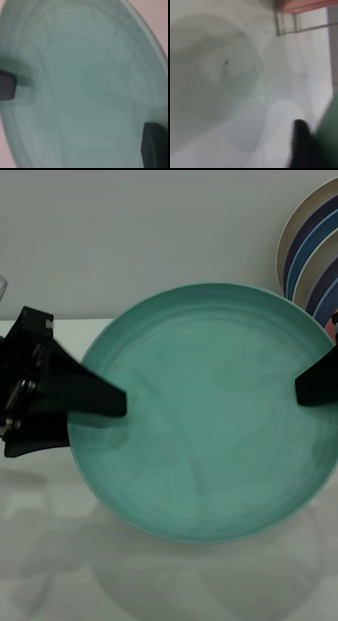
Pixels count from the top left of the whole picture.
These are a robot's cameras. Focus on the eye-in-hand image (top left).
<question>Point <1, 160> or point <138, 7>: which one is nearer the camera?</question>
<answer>point <138, 7></answer>
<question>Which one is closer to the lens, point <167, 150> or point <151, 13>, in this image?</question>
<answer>point <167, 150></answer>
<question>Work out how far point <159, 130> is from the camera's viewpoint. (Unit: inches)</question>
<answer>4 inches</answer>
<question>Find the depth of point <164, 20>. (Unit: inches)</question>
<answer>12 inches</answer>
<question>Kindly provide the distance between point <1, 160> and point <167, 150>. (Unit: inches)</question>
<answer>16 inches</answer>
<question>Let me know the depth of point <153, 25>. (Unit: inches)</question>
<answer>12 inches</answer>
